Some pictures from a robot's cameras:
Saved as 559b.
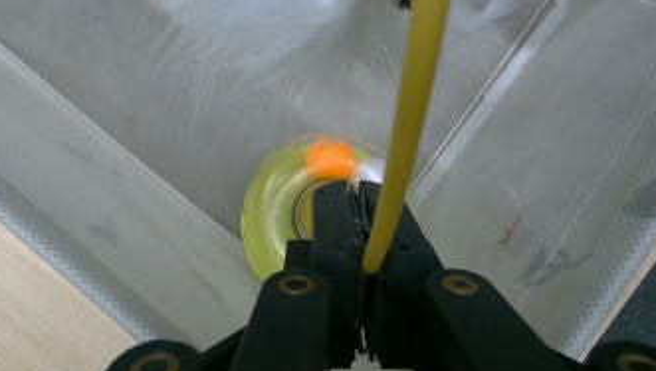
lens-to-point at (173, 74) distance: 0.283 metres.
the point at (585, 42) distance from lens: 0.213 metres.
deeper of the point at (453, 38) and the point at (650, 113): The point at (453, 38).
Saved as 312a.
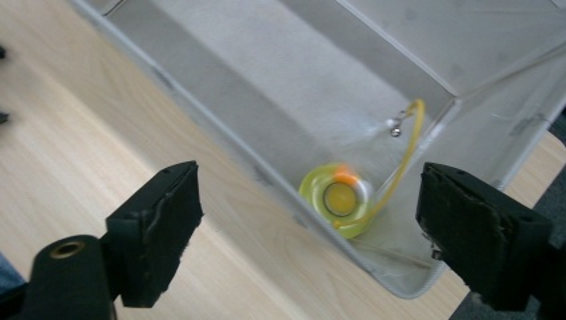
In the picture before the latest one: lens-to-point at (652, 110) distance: 0.124 metres.
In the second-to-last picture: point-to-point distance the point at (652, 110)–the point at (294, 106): 0.201 metres.
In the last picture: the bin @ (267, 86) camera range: 0.394 metres.
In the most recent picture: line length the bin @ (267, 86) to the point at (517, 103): 0.271 metres.
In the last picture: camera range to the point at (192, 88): 0.392 metres.
